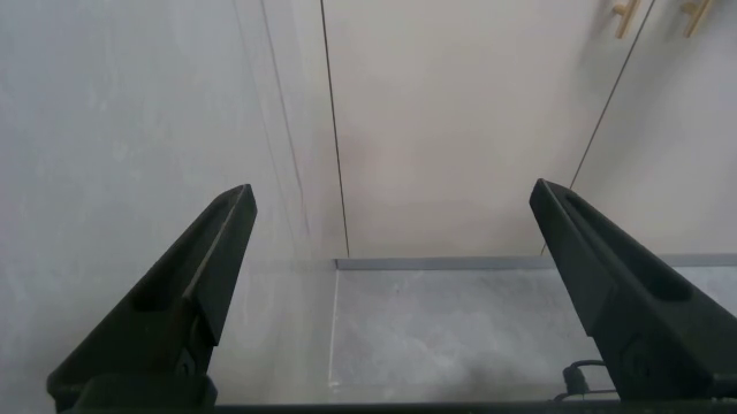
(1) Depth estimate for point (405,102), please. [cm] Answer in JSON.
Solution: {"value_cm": 53.0}
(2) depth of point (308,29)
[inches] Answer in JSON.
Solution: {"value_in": 18.0}
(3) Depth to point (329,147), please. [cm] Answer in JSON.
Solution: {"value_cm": 58.0}
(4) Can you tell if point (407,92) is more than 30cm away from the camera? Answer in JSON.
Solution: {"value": true}
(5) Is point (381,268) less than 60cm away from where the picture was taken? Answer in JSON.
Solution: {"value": false}
